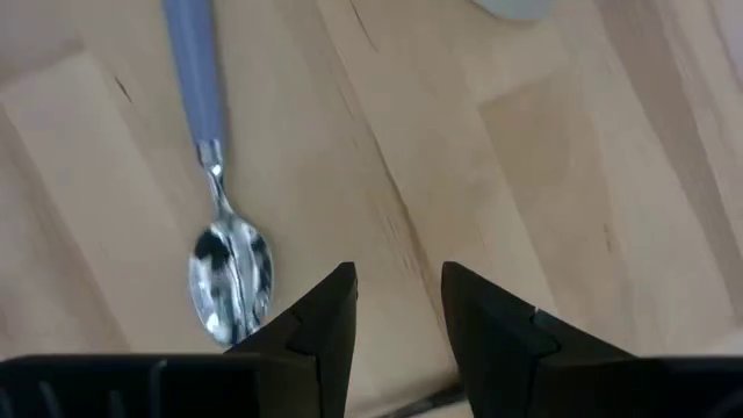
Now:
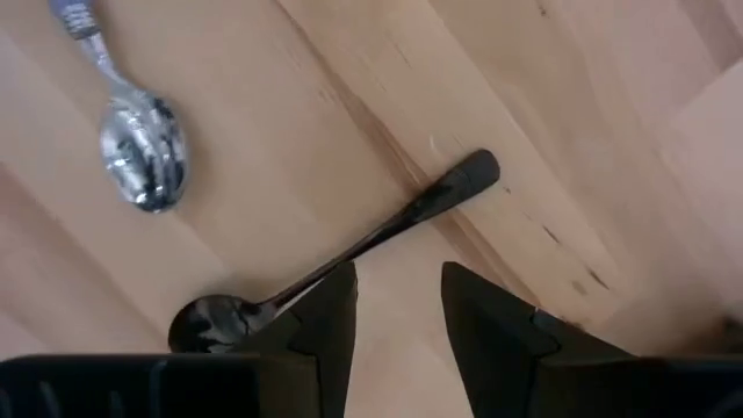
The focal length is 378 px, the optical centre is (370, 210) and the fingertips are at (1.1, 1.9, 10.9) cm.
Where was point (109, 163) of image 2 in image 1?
[193, 284]
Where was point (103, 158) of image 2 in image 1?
[189, 279]
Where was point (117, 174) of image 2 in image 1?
[201, 301]
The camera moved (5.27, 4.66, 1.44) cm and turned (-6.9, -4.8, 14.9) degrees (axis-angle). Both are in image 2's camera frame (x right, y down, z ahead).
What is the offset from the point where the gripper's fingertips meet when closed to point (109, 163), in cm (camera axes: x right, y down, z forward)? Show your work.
Same point in image 1: (193, 284)
Lens distortion: small
Corrected for the turn = (193, 284) rotated by (6.9, 4.8, -14.9) degrees = (251, 273)
Parallax in x = 251 - 109 = 142 px
Pixels from centre = 251 - 370 = -119 px
Depth = (focal length · move right - pixels from centre · move ahead) / parallax = (378 · 5.27 - (-119) · 1.44) / 142 = (1992.06 - (-171.36)) / 142 = 2163.42 / 142 = 15.2 cm
Right of the camera ≈ -10.7 cm
Down from the camera ≈ -2.0 cm
Offset = (right, down, depth) - fingertips = (-10.7, -2.0, 15.2) - (1.1, 1.9, 10.9) = (-11.8, -3.9, 4.3) cm
Between the fingers? no
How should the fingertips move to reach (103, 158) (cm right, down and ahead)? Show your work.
Same point in image 1: (189, 279)
Lens distortion: small
Corrected for the turn = (189, 279) rotated by (6.9, 4.8, -14.9) degrees = (246, 269)
Parallax in x = 246 - 103 = 143 px
Pixels from centre = 246 - 370 = -124 px
Depth = (focal length · move right - pixels from centre · move ahead) / parallax = (378 · 5.27 - (-124) · 1.44) / 143 = (1992.06 - (-178.56)) / 143 = 2170.62 / 143 = 15.2 cm
Right of the camera ≈ -10.9 cm
Down from the camera ≈ -2.1 cm
Offset = (right, down, depth) - fingertips = (-10.9, -2.1, 15.2) - (1.1, 1.9, 10.9) = (-12.0, -4.0, 4.3) cm
Between the fingers? no
